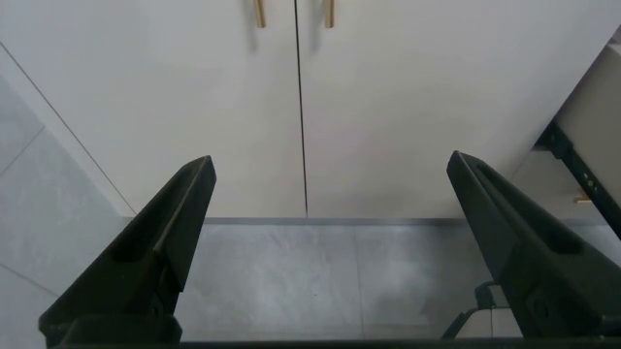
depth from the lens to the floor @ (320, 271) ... 71.8 centimeters
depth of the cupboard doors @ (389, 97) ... 44.0 centimeters
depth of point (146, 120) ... 47.7 centimeters
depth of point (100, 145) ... 52.1 centimeters
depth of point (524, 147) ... 51.7 centimeters
